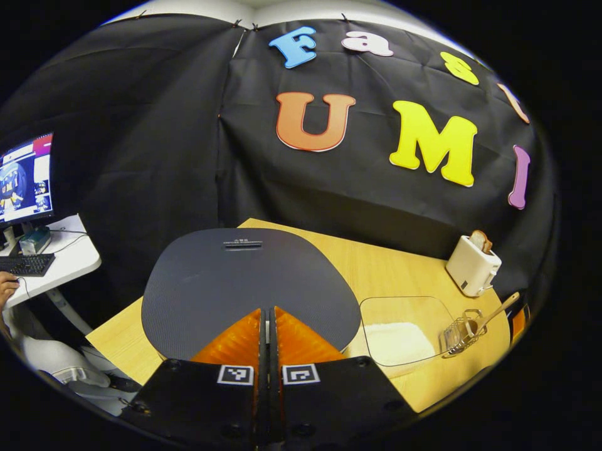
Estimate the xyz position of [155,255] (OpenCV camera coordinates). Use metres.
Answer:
(-0.678, 0.166, 0.747)

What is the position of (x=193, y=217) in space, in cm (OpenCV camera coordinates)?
(-49.8, -4.6, 82.8)

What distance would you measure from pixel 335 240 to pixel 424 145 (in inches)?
20.11

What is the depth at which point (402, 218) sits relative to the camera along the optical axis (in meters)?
0.651

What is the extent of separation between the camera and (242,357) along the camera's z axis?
0.074 meters

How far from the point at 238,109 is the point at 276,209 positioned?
0.534 metres

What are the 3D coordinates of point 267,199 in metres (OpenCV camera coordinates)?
(-0.134, -0.120, 0.788)

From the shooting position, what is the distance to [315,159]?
0.675 m

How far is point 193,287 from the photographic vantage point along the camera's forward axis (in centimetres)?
13.9

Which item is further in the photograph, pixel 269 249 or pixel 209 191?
pixel 209 191

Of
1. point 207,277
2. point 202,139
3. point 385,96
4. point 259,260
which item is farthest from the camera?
point 202,139

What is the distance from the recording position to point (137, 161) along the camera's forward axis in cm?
54.5

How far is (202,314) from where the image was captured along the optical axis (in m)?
0.117

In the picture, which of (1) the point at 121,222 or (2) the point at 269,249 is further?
(1) the point at 121,222

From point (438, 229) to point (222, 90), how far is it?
1131 millimetres

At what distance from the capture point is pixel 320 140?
0.653 metres

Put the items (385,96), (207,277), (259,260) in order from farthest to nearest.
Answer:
(385,96)
(259,260)
(207,277)

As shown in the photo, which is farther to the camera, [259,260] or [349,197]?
[349,197]

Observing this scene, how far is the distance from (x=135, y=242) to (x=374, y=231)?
1.012 m

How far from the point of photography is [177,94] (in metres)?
0.533

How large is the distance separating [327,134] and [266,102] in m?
0.311

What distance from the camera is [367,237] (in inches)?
29.36

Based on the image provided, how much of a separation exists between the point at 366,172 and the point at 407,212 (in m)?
0.212
